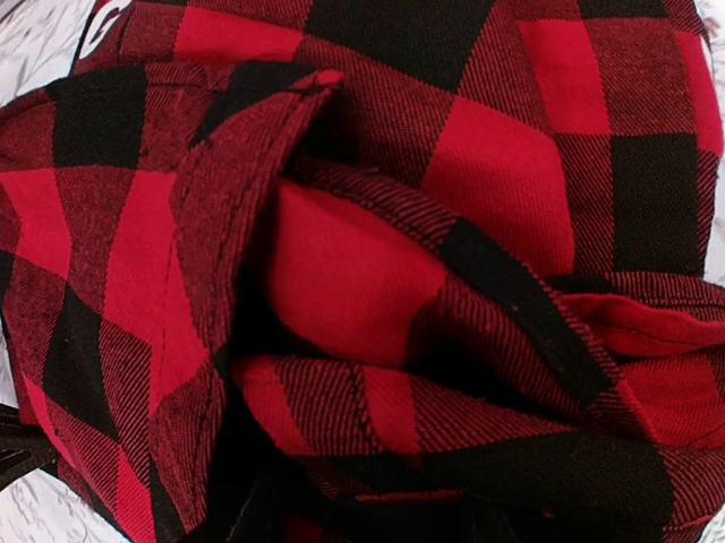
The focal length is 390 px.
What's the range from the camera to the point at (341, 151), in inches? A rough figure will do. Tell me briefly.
About 3in from the camera.
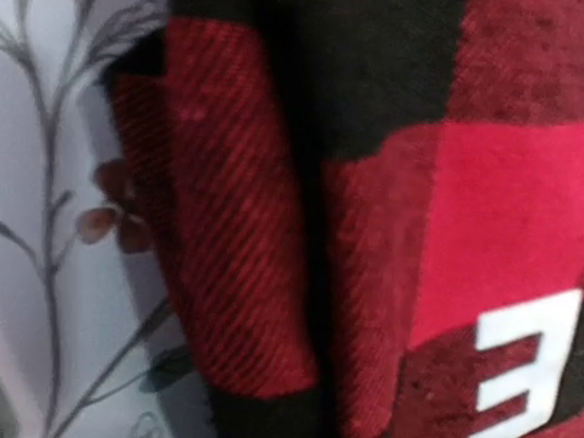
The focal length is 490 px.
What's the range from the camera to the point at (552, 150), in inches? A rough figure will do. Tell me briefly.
About 3in from the camera.
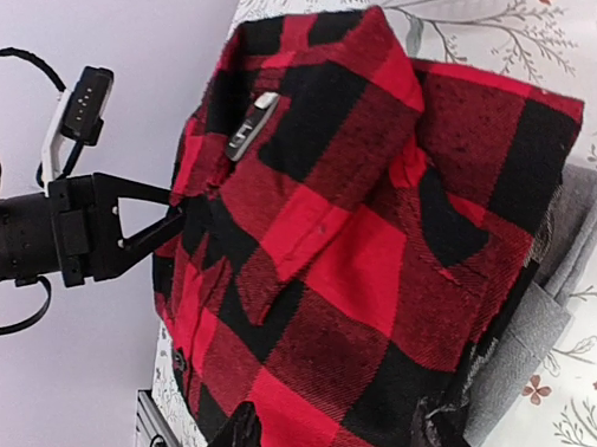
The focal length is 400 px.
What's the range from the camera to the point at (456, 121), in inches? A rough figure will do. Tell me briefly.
About 5in from the camera.
